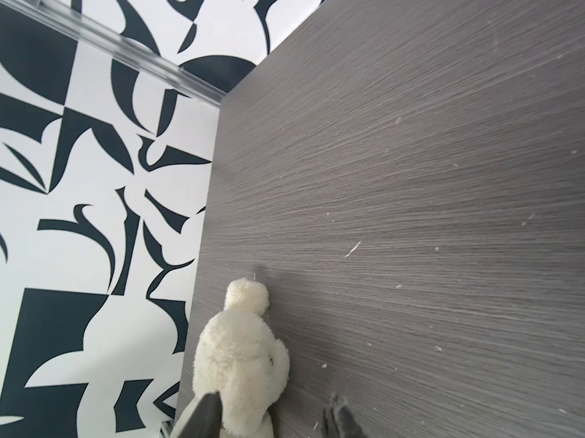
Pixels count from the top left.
[request] What is the depth value of the cream plush dog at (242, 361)? In inches, please. No need to be exact.
[reply] 11in
[request] Should the TCP slide left or right to align with the cream plush dog?
[reply] left
